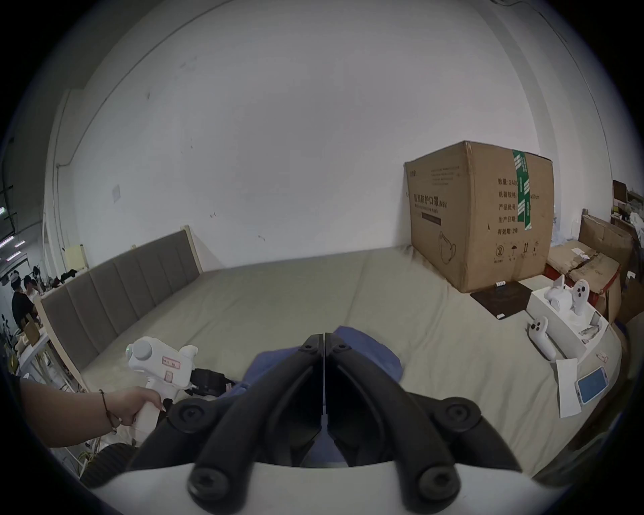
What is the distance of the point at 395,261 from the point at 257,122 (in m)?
1.137

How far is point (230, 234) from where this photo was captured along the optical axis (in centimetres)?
119.4

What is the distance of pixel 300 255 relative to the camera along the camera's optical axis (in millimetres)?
1196

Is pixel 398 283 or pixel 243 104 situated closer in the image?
pixel 398 283

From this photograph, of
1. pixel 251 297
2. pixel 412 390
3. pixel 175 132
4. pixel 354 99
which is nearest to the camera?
pixel 412 390

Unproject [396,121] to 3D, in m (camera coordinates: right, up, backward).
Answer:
(0.431, 0.789, -0.864)

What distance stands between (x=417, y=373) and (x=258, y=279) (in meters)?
0.843

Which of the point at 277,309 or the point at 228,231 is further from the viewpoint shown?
the point at 228,231

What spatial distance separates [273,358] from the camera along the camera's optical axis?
402 mm

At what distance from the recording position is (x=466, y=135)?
2.620ft

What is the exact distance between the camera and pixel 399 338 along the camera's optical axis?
426 millimetres

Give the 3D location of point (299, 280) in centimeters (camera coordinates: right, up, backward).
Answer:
(-10.5, -10.3, -87.0)

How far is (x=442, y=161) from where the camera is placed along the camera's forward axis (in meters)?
0.548

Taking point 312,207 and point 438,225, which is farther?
point 312,207

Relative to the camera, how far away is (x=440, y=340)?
0.380 m

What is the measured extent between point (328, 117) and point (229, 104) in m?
0.686

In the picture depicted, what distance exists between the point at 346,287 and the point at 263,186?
2.582ft

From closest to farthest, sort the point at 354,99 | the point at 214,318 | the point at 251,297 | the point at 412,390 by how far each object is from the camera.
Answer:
the point at 412,390
the point at 214,318
the point at 251,297
the point at 354,99

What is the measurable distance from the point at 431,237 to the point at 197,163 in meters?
1.515

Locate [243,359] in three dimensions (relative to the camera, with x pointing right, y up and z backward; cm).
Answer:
(-20.8, -26.9, -42.8)

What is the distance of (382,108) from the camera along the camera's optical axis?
33.24 inches

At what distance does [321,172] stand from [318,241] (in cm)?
41.3

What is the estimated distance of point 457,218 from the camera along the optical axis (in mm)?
532
